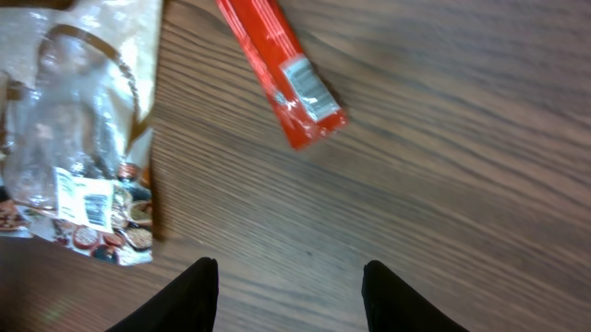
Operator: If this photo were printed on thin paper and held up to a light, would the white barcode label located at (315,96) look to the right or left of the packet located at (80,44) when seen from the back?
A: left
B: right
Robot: A: left
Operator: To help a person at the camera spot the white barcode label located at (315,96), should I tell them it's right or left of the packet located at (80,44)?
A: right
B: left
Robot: A: right
